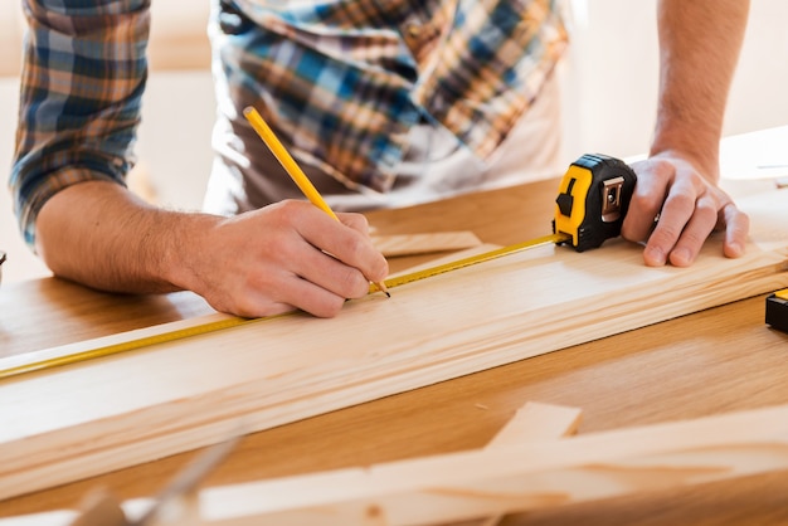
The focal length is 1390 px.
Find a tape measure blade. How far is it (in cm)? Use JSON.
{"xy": [476, 259], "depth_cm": 106.9}
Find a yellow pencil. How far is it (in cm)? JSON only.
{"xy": [291, 166], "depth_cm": 102.5}
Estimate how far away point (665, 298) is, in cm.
100.5
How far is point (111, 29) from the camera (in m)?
1.254
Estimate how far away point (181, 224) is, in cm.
107.6
